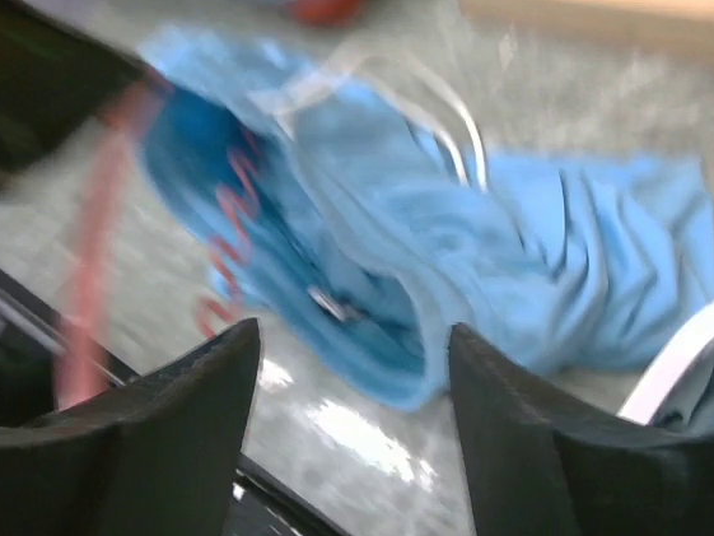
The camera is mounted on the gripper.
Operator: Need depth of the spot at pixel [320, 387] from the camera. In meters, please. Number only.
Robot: 0.373
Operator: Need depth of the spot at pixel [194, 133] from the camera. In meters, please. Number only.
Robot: 0.322
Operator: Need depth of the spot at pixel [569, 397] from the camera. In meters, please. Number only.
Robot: 0.088
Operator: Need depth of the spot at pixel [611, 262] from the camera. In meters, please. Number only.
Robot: 0.274
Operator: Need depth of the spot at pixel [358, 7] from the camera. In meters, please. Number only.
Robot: 0.444
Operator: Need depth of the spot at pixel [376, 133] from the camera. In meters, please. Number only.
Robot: 0.328
